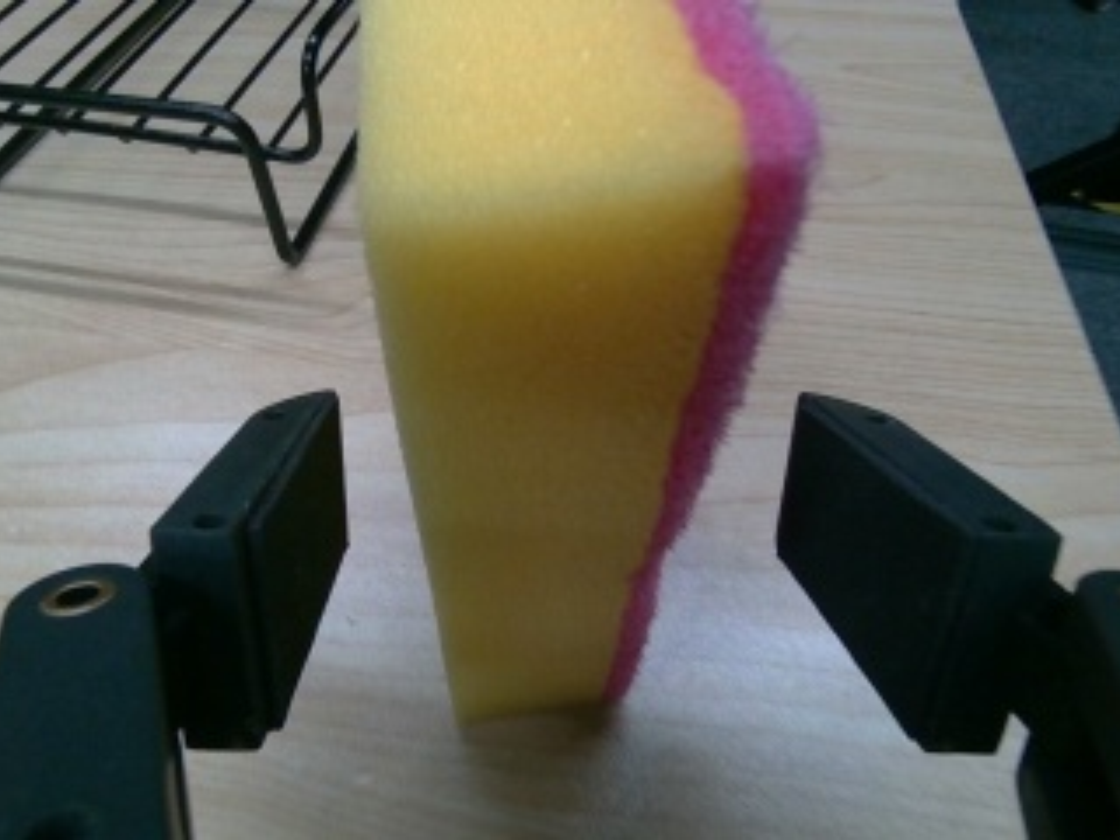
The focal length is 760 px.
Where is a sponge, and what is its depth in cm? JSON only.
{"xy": [589, 148], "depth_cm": 5.0}
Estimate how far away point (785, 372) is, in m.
0.177
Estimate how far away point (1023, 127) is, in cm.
129.3
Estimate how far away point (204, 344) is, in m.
0.187
